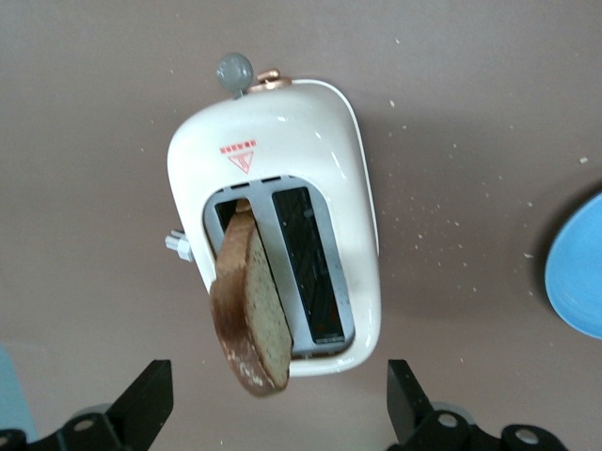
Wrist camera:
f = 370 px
Q: From the gripper's perspective, how far above or below its aim is the toaster? Use cm. Roughly is fine. Answer in JSON. Positive means down.
A: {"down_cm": -11}
Q: How far does the arm still need to advance before the fingertips are even with the blue plate seen at [574, 267]? Use cm. Roughly is fine. Answer in JSON.
A: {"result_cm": 23}
Q: What forward advance puts the fingertips level with the toaster? Use cm. Roughly is fine. Answer in JSON.
A: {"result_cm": 7}
Q: Which way must you shift to be aligned with the bread: left or right? Answer in JSON.
A: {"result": "left"}
Q: hmm, the blue plate seen at [574, 267]... left of my hand or right? Answer in JSON.
A: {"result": "right"}
Q: What distance along the pointing axis separates the jaws from the bread? Use cm. Roughly is fine. Answer in JSON.
A: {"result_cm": 4}
